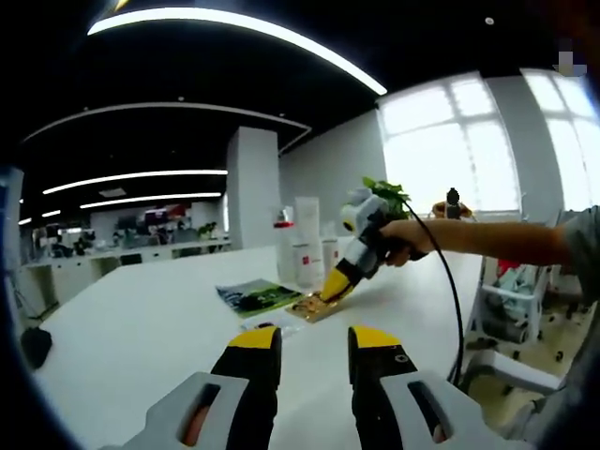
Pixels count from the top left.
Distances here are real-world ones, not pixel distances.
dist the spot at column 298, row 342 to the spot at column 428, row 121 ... 9 feet
